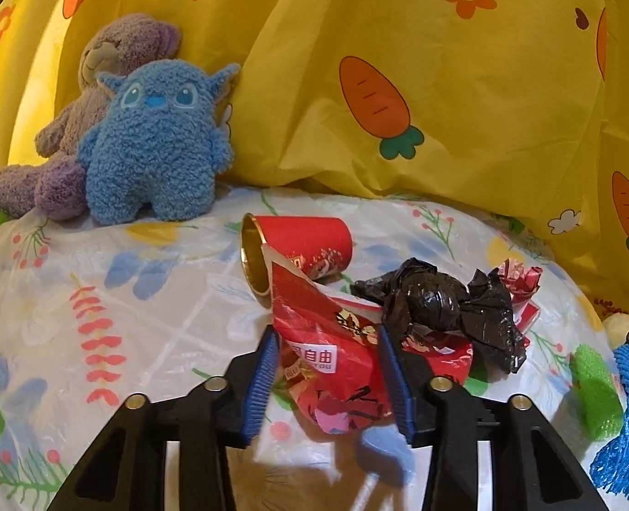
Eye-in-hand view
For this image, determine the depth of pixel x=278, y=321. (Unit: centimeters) roughly 11 cm
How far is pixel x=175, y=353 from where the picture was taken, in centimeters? roughly 17 cm
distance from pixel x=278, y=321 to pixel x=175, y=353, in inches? roughly 4 in
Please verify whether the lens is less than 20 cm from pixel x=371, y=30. no
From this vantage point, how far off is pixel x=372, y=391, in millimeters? roughly 111 mm
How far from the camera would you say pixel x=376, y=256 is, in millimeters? roughly 300 mm
